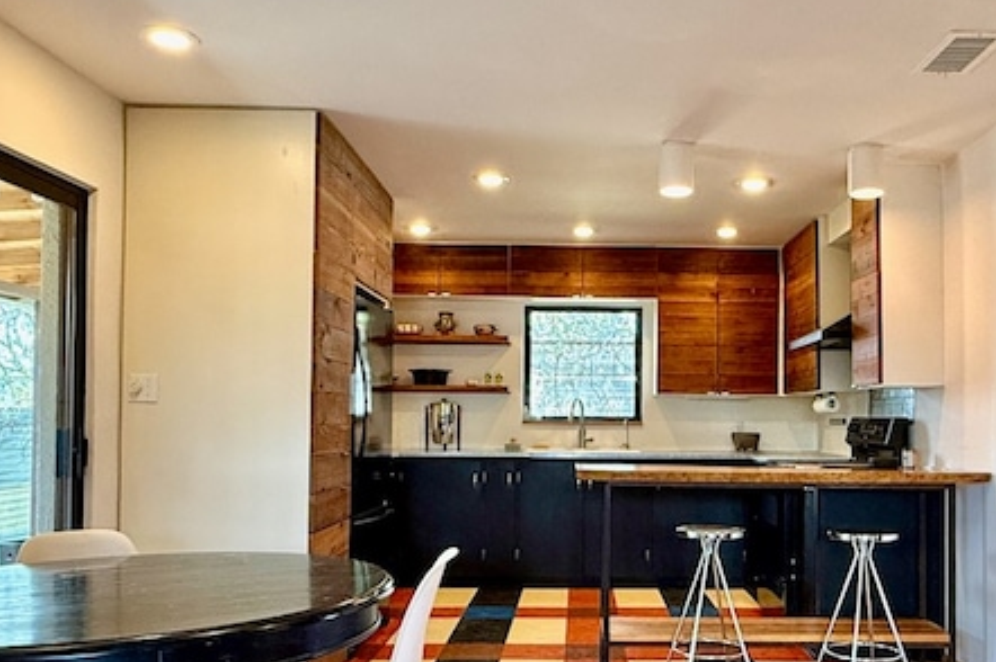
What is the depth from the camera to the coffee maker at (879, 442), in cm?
469.9
